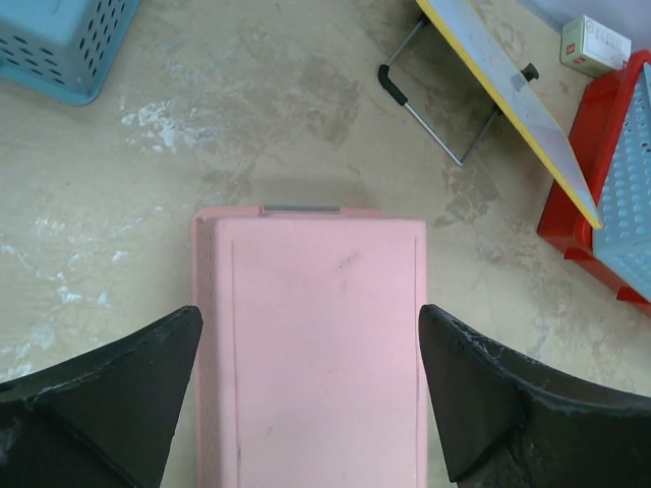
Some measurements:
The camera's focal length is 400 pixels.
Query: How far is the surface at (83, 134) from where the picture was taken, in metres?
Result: 0.322
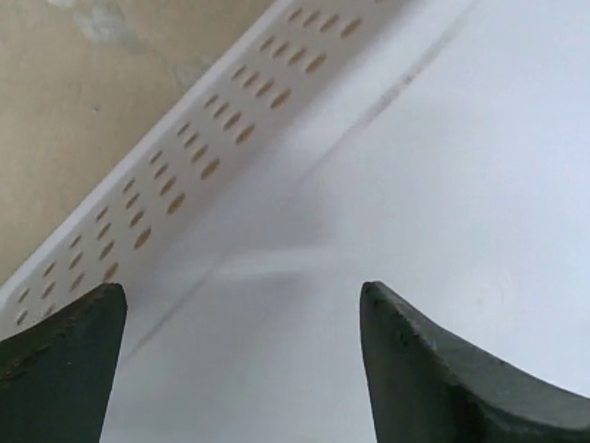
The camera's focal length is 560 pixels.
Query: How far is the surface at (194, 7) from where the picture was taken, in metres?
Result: 0.206
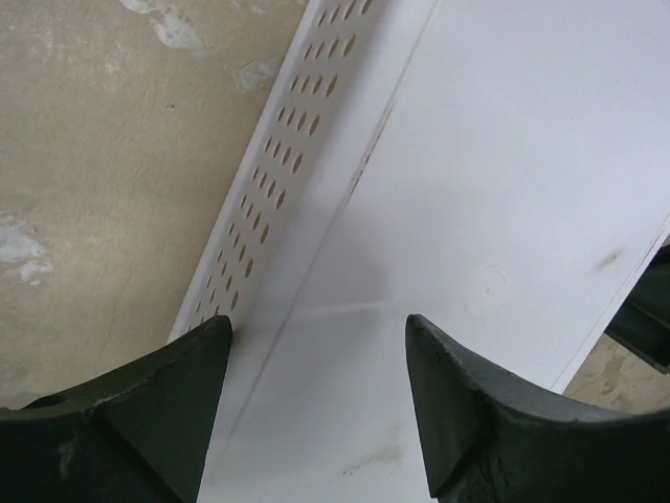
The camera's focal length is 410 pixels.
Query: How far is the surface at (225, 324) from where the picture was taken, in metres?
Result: 0.136
